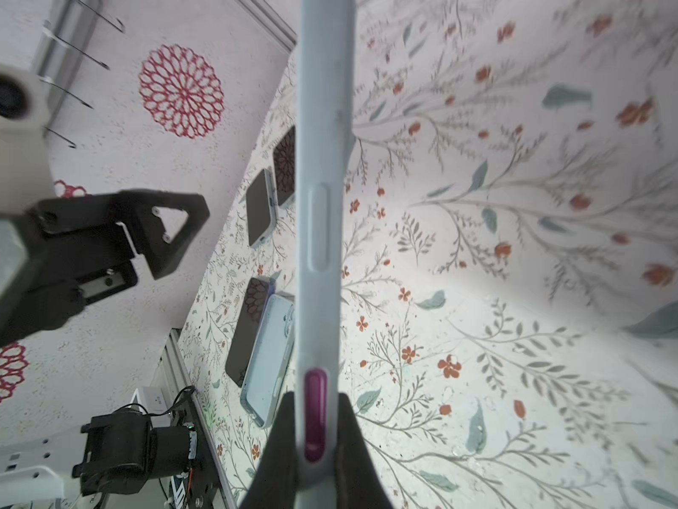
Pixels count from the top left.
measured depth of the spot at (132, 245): 218 millimetres
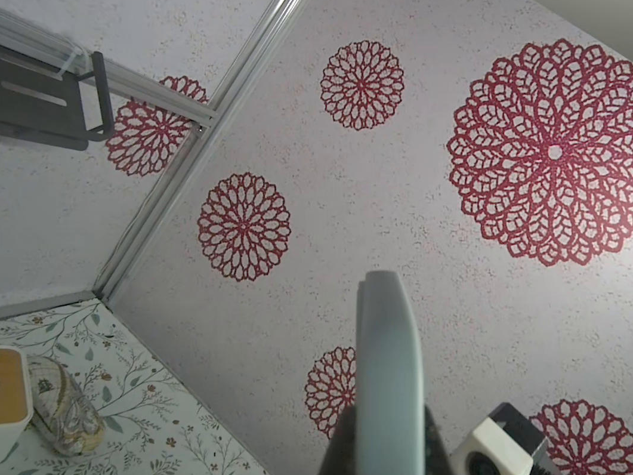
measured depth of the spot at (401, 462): 65 millimetres
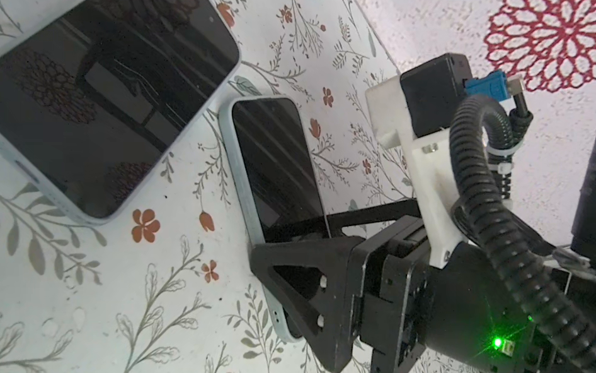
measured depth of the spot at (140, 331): 196 millimetres
